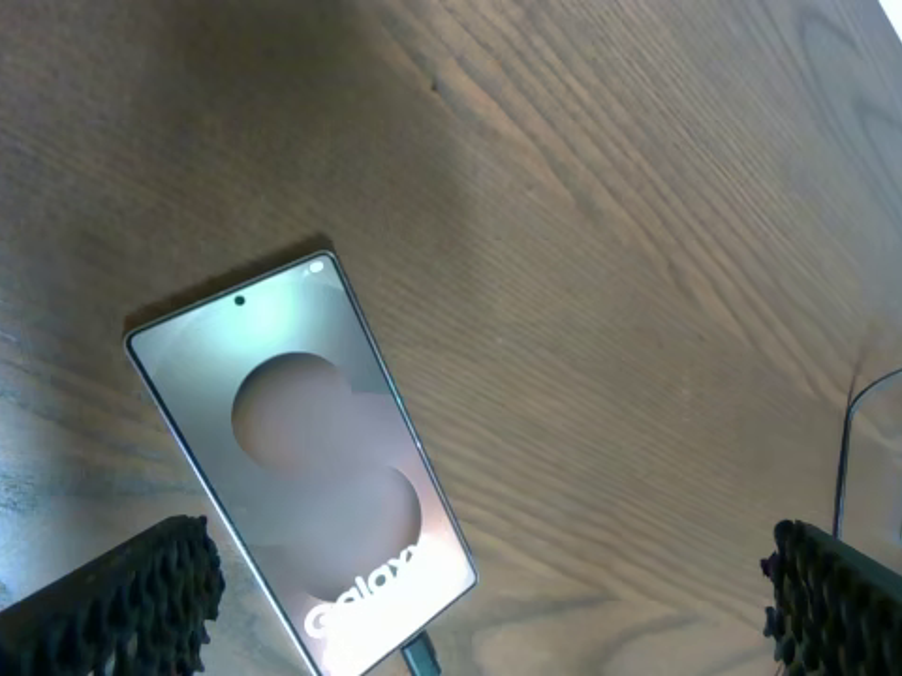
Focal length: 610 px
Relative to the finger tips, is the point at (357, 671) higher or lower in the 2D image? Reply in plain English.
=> The point at (357, 671) is lower in the 2D image.
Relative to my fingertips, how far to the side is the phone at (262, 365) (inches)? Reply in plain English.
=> Seen from the wrist camera, the phone is offset from the fingertips by 3.5 inches left.
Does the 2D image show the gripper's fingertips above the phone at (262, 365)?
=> No.
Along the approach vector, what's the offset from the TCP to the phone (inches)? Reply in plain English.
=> The approach-axis offset between the TCP and the phone is 4.8 inches.
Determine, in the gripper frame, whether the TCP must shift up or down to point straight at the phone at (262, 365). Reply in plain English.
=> For pointing at the phone at (262, 365), the required vertical shift in the tool frame is down.
